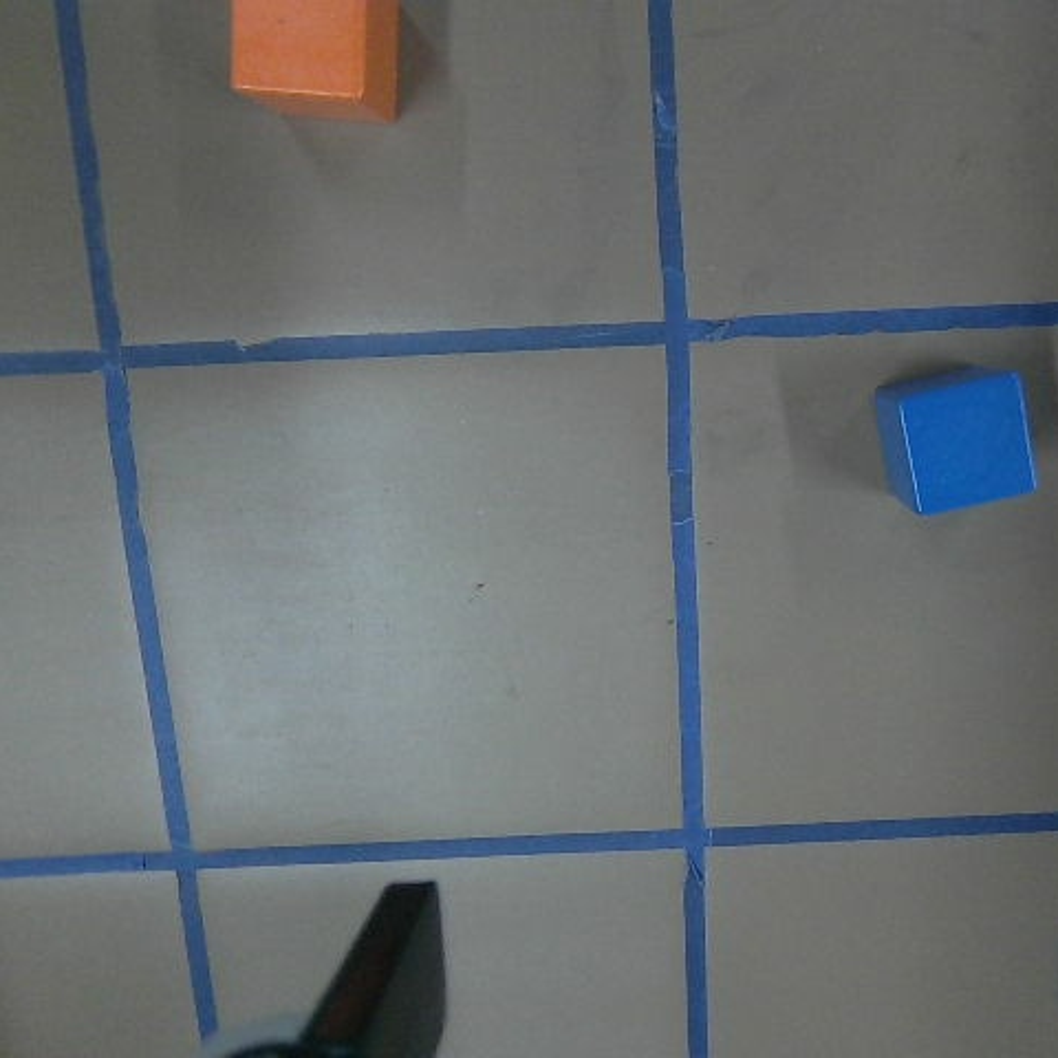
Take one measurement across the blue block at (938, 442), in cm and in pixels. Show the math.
Real size ≈ 6.0 cm
Opposite edges: (883, 454), (1028, 425)
Size in the image = √((1028 − 883)² + (454 − 425)²) = 148 px
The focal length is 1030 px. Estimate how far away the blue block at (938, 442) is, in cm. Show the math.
Depth = focal length × real size / size in the image = 1030 × 6.0 / 148 = 41.8 cm
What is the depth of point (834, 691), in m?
0.48
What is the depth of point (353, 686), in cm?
47.7
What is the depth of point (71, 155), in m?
0.43
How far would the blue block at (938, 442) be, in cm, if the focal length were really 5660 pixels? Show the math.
Depth = focal length × real size / size in the image = 5660 × 6.0 / 148 = 229.5 cm
